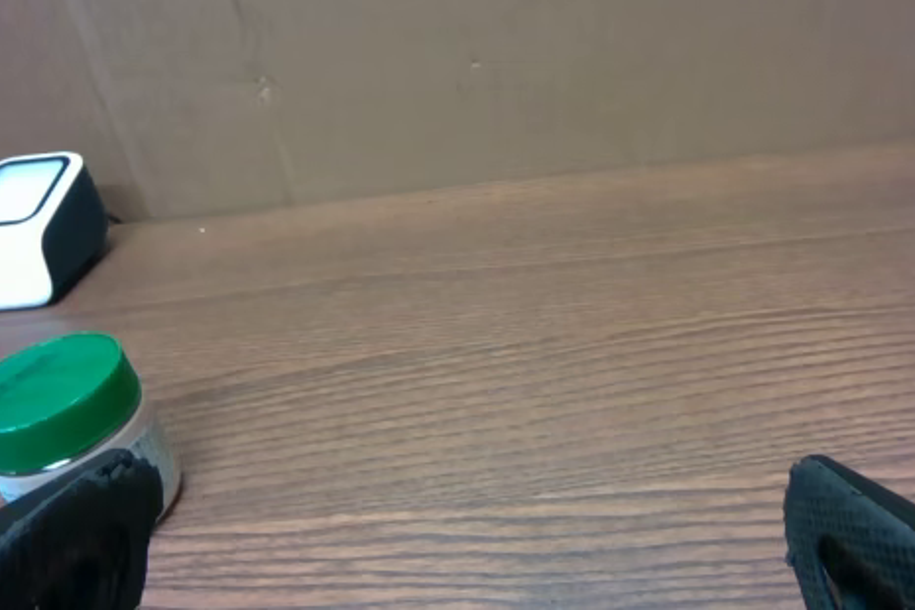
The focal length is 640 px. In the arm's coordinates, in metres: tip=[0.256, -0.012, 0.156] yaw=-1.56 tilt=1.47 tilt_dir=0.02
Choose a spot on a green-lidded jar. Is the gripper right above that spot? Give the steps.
Green-lidded jar: pixel (52, 410)
Spot straight below the gripper: below the image
Offset right in the image ≈ -0.187 m
Offset up in the image ≈ 0.126 m
Image right, in the arm's axes = (cos(yaw), sin(yaw)) = (cos(-1.56), sin(-1.56)) = (0.011, -1.000)
Image up, in the arm's axes = (-sin(yaw), cos(yaw)) = (1.000, 0.011)
Move = offset right × image right + offset up × image up = -0.187 × (0.011, -1.000) + 0.126 × (1.000, 0.011) = (0.124, 0.188) m
Goal = tip + move = (0.256, -0.012) + (0.124, 0.188) = (0.380, 0.176) m
Length of the move = √(0.124² + 0.188²) = 0.225 m
Lined up (within 0.02 m)? 0.225 ≥ 0.02, so no
